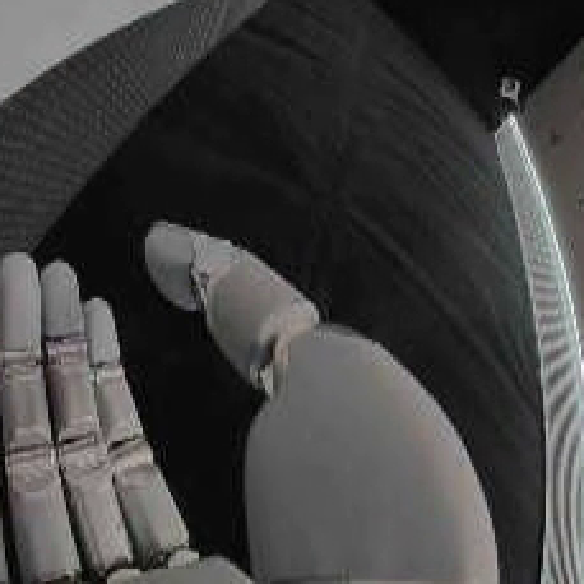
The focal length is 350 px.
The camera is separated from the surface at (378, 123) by one hundred fifty-five centimetres.
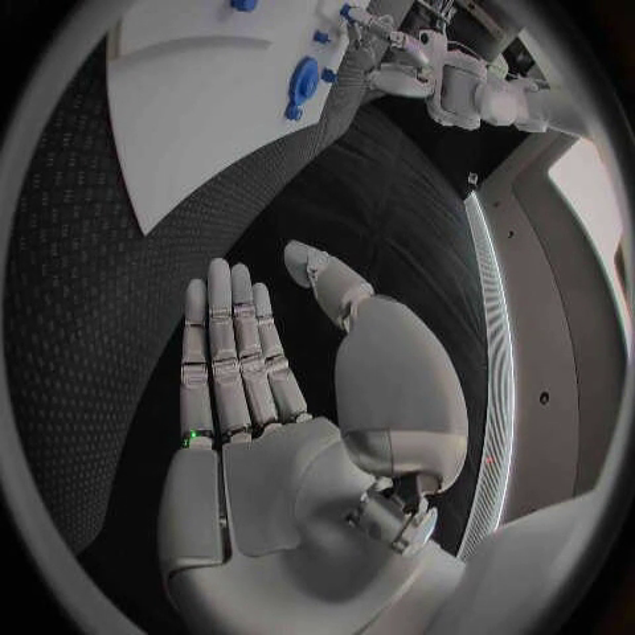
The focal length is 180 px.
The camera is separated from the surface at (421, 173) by one hundred forty-eight centimetres.
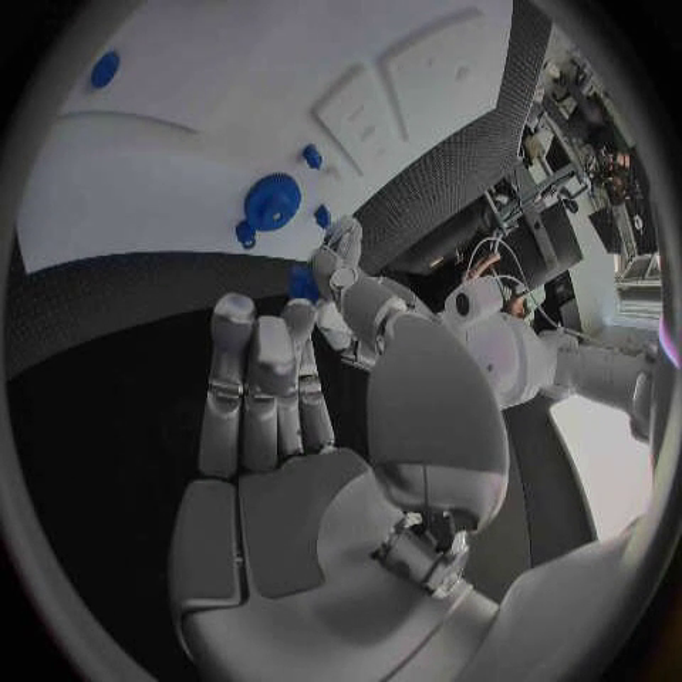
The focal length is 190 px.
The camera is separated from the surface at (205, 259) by nineteen centimetres.
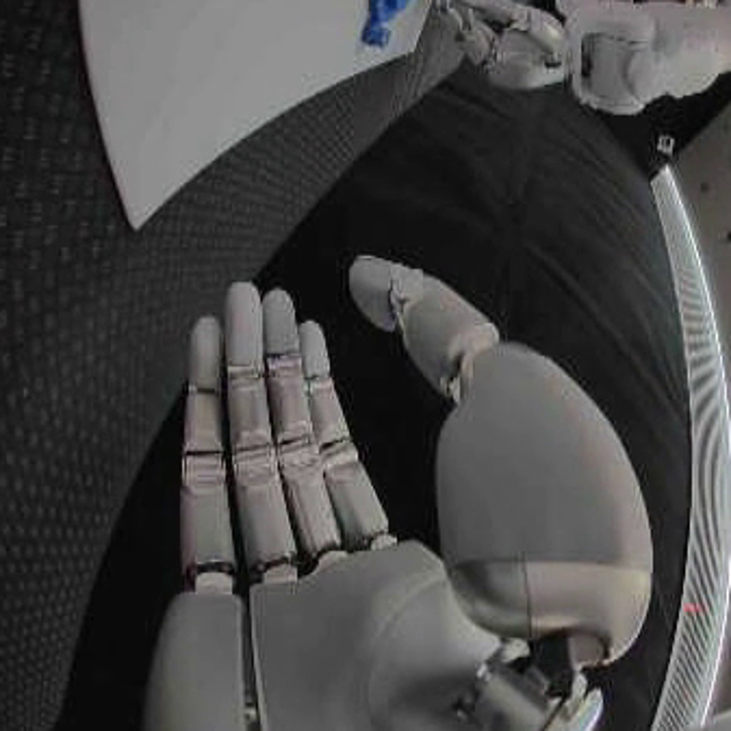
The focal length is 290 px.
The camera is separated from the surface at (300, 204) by thirty-one centimetres.
